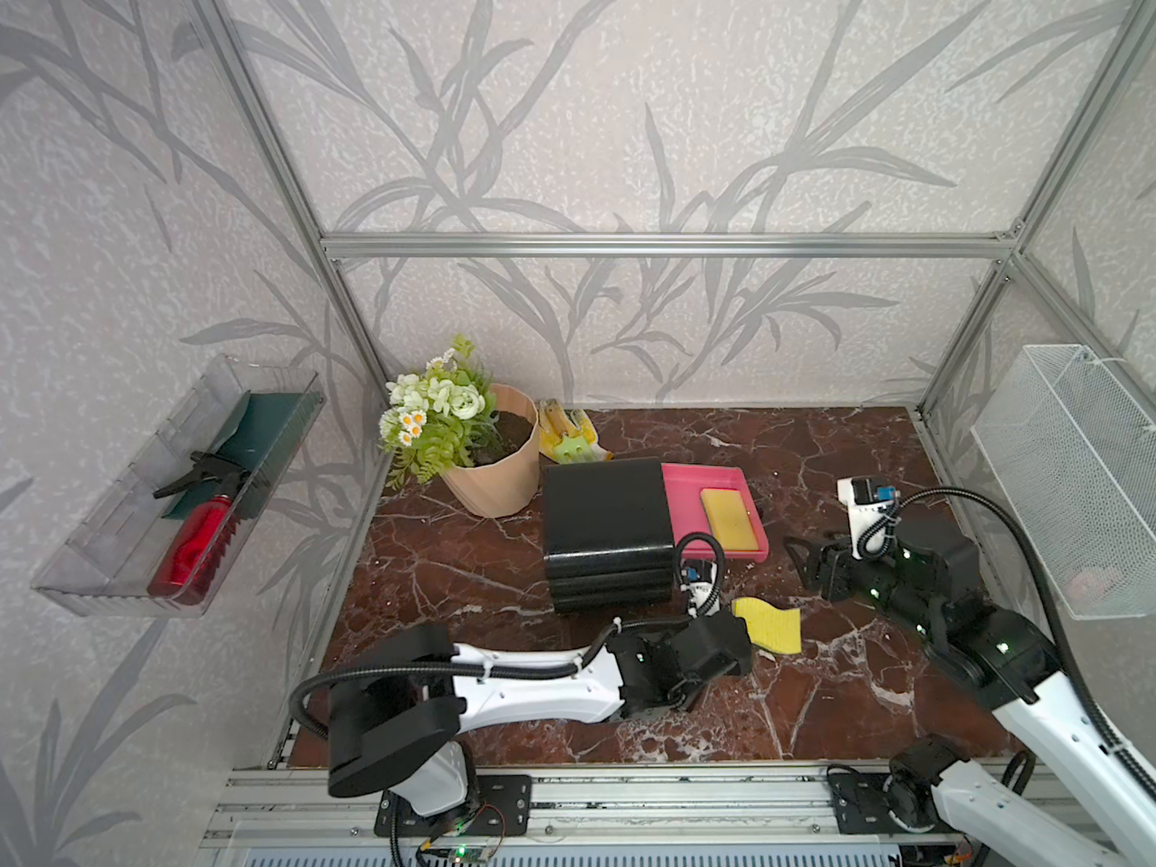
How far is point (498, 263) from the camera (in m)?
1.013
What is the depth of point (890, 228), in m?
0.966
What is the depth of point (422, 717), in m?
0.421
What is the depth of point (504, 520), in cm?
104.7
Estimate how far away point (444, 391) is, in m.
0.803
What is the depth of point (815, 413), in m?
1.227
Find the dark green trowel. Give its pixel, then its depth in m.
(256, 440), 0.741 m
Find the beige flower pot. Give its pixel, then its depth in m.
(497, 485), 0.943 m
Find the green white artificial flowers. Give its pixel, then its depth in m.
(434, 416), 0.813 m
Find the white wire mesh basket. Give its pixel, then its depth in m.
(1132, 535), 0.620 m
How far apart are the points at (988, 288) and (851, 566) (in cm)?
70.2
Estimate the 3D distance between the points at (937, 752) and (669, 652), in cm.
35.8
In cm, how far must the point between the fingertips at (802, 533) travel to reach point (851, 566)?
10.2
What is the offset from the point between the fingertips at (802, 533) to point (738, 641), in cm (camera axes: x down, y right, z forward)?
9.7, -10.7, -13.0
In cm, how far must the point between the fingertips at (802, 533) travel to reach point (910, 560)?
19.7
